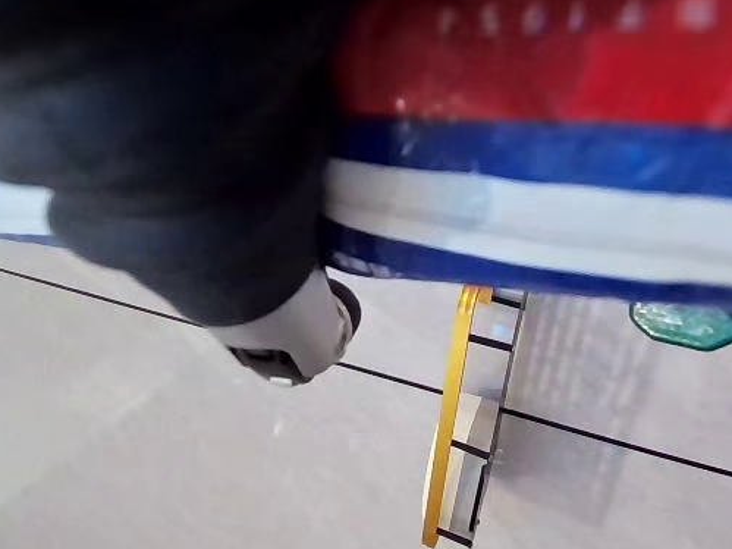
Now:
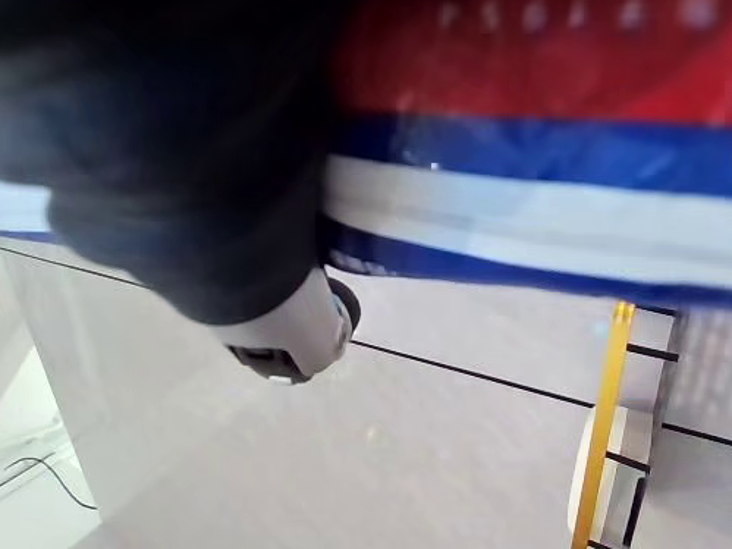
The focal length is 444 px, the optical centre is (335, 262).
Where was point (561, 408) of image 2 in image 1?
[424, 398]
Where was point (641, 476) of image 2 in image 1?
[484, 463]
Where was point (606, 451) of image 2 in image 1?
[452, 440]
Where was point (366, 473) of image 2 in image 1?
[242, 470]
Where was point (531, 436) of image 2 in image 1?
[399, 427]
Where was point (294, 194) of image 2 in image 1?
on the gripper
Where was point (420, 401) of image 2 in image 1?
[296, 394]
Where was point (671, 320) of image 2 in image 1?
[516, 312]
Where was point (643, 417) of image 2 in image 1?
[491, 406]
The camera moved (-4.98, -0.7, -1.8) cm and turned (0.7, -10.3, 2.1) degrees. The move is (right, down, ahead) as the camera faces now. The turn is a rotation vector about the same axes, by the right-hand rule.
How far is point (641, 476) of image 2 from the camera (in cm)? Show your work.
Same point in image 1: (484, 463)
Lens distortion: small
Without the rotation = (484, 463) rotated by (-0.7, 10.3, -2.1) degrees = (589, 479)
Shift in x = 589 − 641 = -52 px
Pixels from centre = 589 − 335 = 254 px
Depth = (focal length × move right − pixels from centre × move ahead) ÷ shift = (444 × (-4.98) − 254 × (-1.8)) ÷ (-52) = (-2211.12 − (-457.2)) ÷ (-52) = -1753.92 ÷ (-52) = 33.7 cm
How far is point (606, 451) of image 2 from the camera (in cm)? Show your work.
Same point in image 1: (452, 440)
Lens distortion: small
Without the rotation = (452, 440) rotated by (-0.7, 10.3, -2.1) degrees = (551, 453)
Shift in x = 551 − 606 = -55 px
Pixels from centre = 551 − 335 = 216 px
Depth = (focal length × move right − pixels from centre × move ahead) ÷ shift = (444 × (-4.98) − 216 × (-1.8)) ÷ (-55) = (-2211.12 − (-388.8)) ÷ (-55) = -1822.32 ÷ (-55) = 33.1 cm
